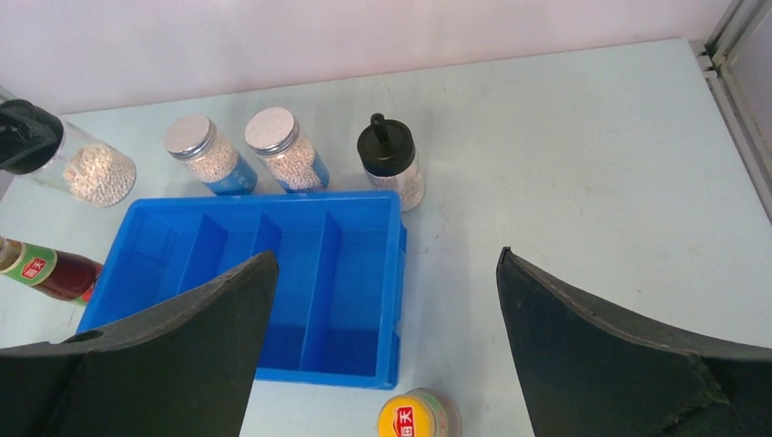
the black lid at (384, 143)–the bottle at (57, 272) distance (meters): 0.381
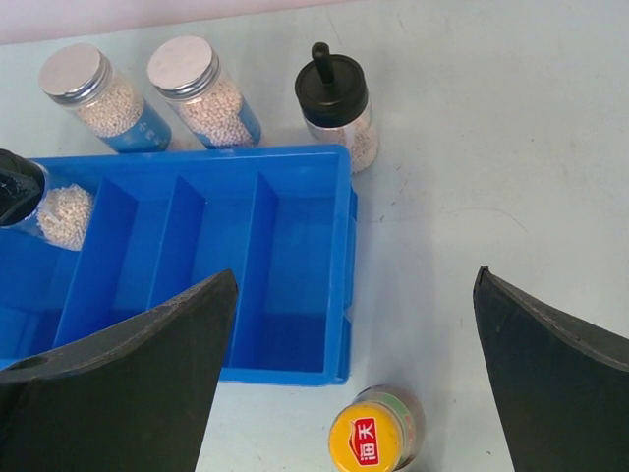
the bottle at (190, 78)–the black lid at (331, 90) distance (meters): 0.113
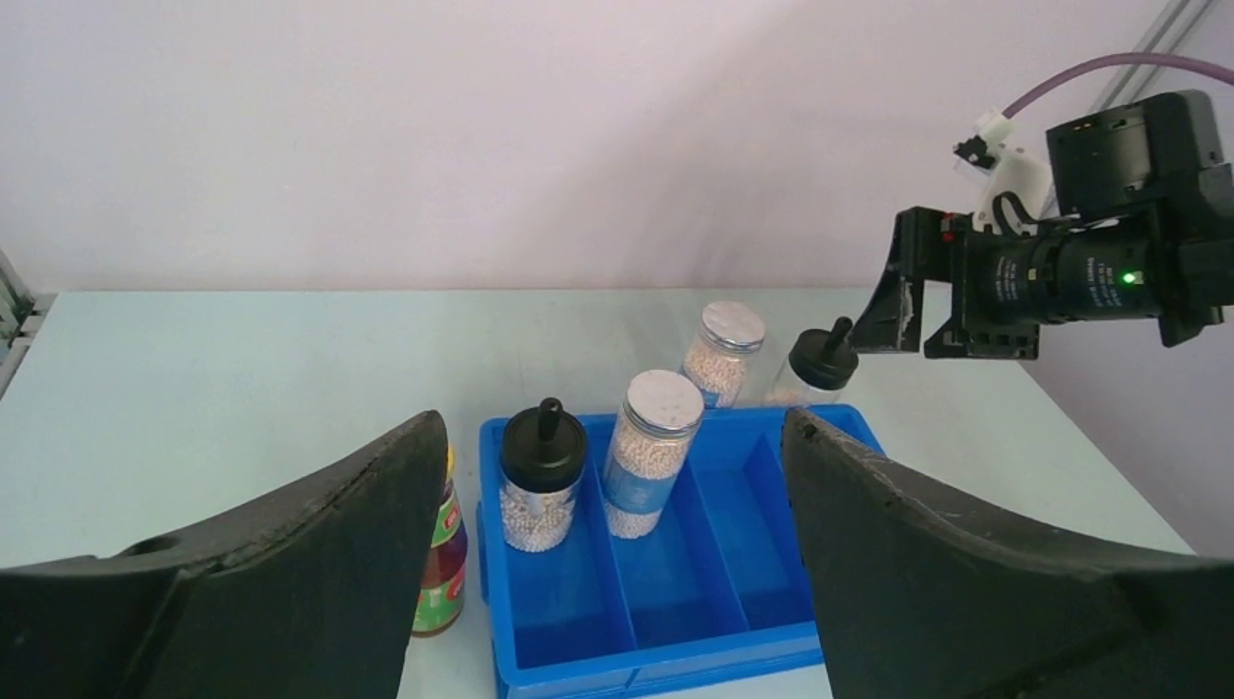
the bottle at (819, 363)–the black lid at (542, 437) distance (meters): 0.284
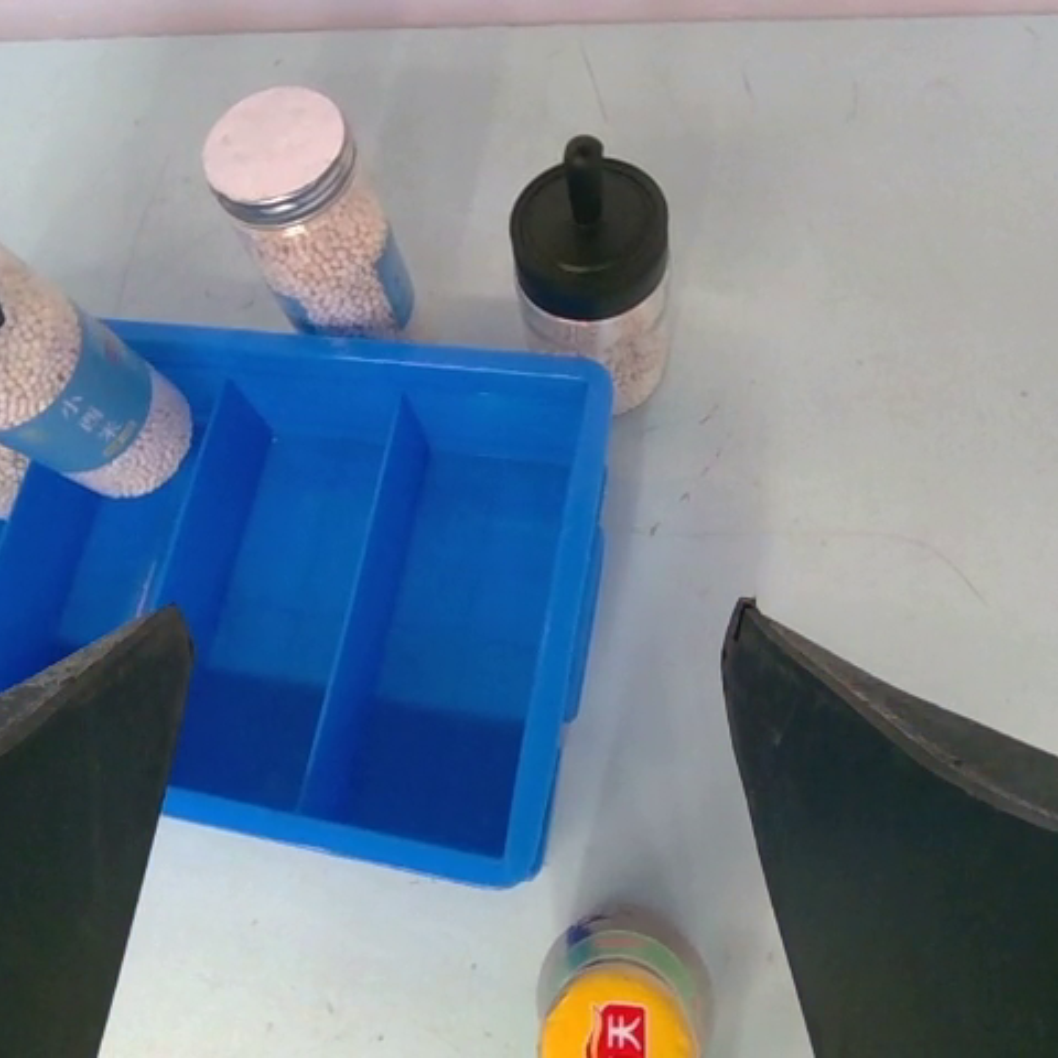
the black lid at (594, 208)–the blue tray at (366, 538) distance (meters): 0.155
